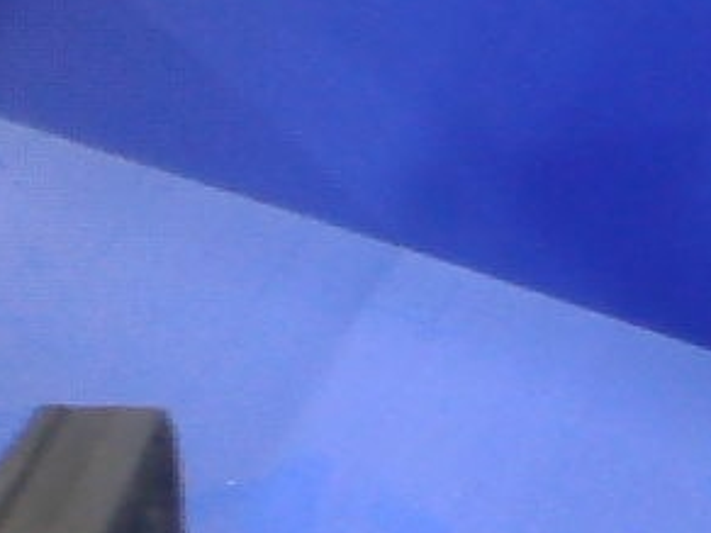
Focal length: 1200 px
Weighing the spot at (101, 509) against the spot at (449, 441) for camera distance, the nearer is the spot at (101, 509).
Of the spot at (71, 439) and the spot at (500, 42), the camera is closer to the spot at (71, 439).
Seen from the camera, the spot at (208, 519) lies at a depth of 38 centimetres.
